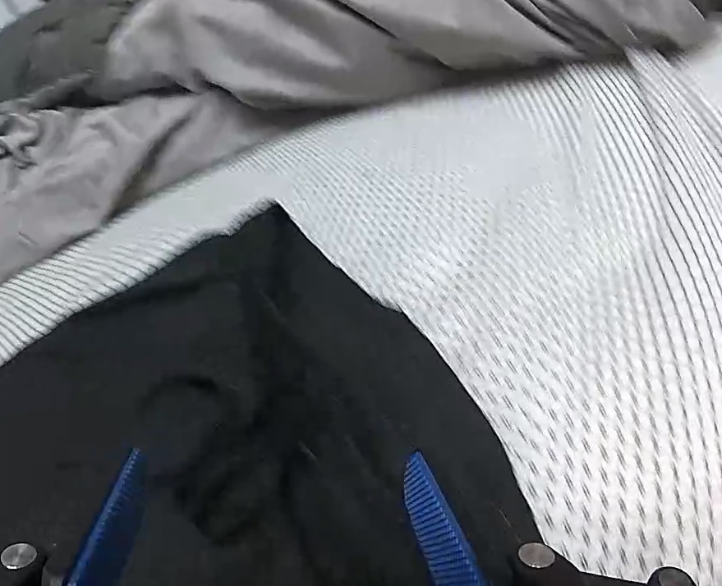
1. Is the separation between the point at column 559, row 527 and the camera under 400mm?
Yes.
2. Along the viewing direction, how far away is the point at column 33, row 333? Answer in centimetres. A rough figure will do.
43cm.
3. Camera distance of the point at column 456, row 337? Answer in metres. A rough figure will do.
0.28m.
